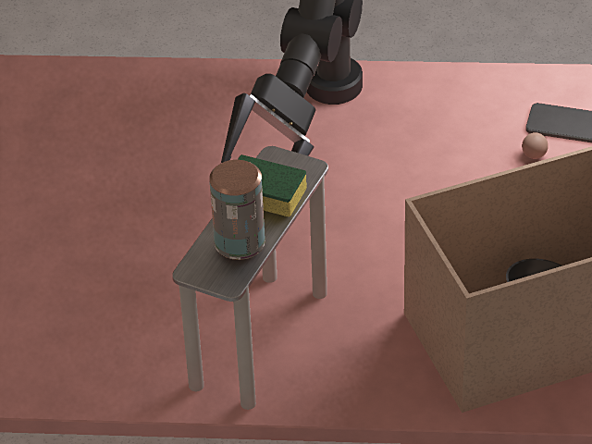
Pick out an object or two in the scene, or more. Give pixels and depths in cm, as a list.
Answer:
- can (237,209): 258.9 cm

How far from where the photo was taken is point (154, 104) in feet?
10.646

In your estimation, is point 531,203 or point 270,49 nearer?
point 531,203

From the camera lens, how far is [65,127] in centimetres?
321.1

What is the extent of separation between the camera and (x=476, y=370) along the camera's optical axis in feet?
8.902

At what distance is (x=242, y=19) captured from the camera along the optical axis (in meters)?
4.637

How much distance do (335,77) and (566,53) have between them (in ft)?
4.653

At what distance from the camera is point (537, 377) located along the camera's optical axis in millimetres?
2772

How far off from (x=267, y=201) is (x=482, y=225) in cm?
32.0

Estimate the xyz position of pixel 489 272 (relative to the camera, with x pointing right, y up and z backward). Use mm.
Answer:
(273, -71, -2898)

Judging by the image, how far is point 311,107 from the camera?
3.011m

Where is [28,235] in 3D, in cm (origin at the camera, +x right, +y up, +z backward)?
(-39.6, -2.0, -303.6)

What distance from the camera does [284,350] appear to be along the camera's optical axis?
2.854m

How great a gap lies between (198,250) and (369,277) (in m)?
0.367

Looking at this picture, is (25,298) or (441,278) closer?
(441,278)

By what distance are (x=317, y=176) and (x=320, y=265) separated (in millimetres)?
166

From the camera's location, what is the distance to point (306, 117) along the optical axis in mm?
3000
